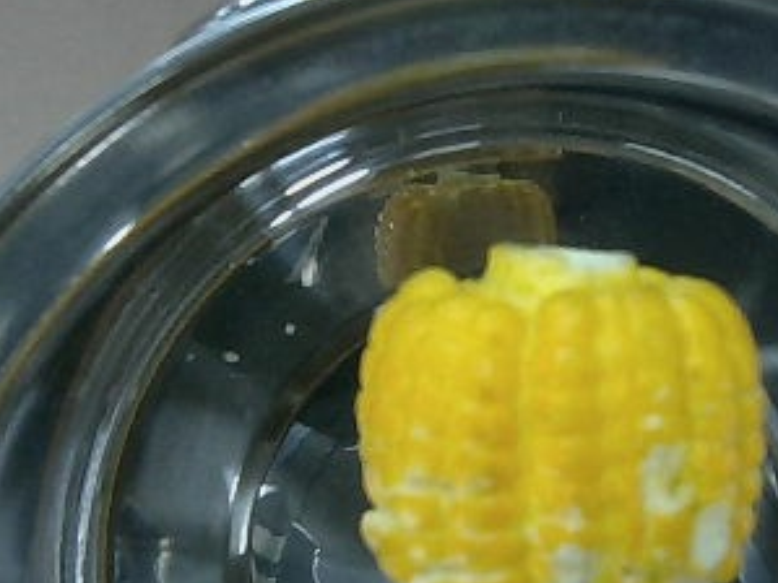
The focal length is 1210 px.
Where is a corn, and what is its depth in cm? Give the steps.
Location: (563, 407)
Edges: (381, 563), (737, 563)
Size in pixels = 737 - 381 = 356 px
Real size ~ 4.1 cm
Depth = focal length * real size / size in pixels = 1210 * 4.1 / 356 = 13.9 cm
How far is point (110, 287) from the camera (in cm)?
19.7
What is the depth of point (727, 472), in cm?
13.7
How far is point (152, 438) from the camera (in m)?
0.258
